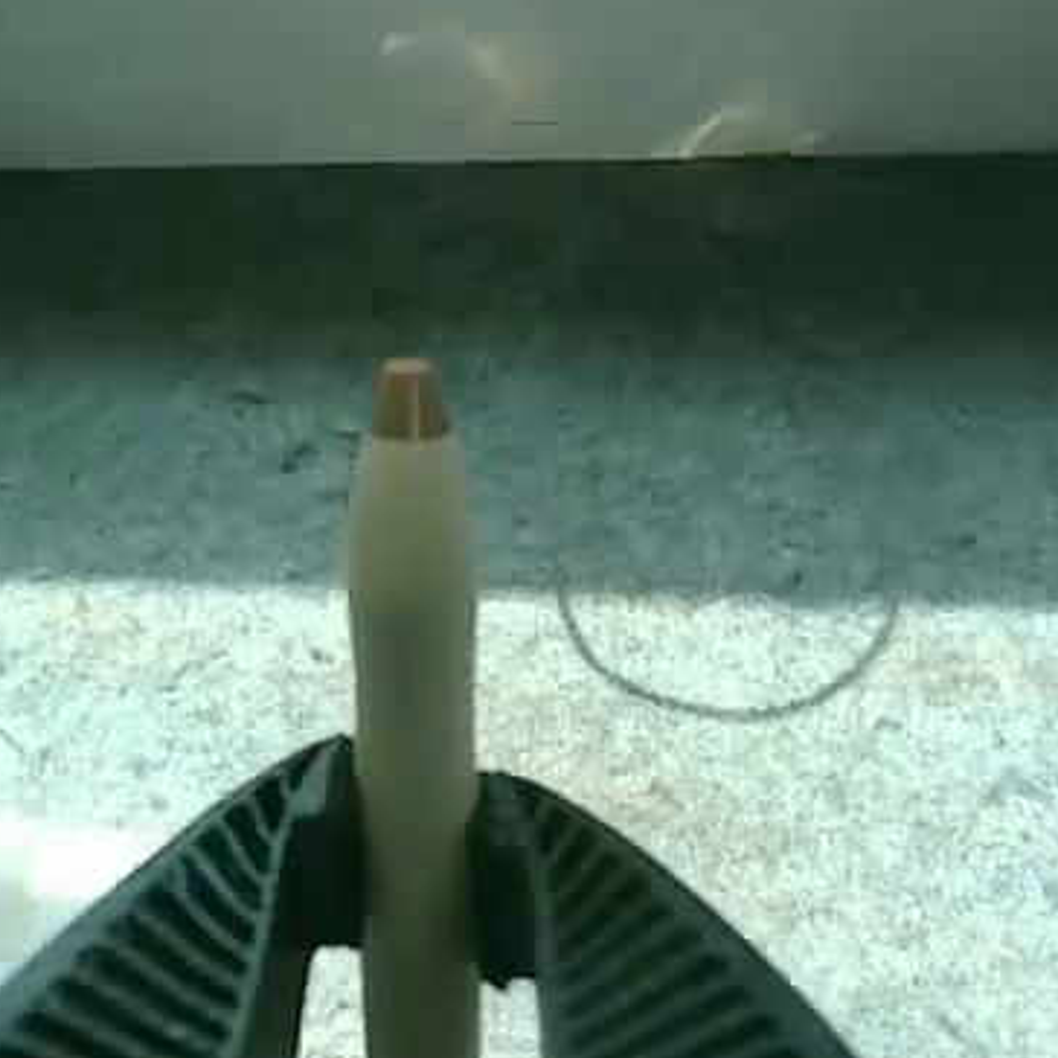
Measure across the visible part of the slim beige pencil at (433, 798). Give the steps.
True size ≈ 1.0 cm
Endpoints: (361, 800), (475, 798)
Apparent size = sqrt((475 - 361)^2 + (800 - 798)^2) = 114 px
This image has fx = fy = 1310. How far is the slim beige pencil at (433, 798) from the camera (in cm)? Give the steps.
Distance = focal length * true size / apparent size = 1310 * 1.0 / 114 = 11.5 cm
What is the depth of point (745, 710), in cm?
32.0
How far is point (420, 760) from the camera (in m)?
0.115
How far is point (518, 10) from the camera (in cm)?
41.5
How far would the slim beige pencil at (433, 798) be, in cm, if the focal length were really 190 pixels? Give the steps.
Distance = focal length * true size / apparent size = 190 * 1.0 / 114 = 1.7 cm
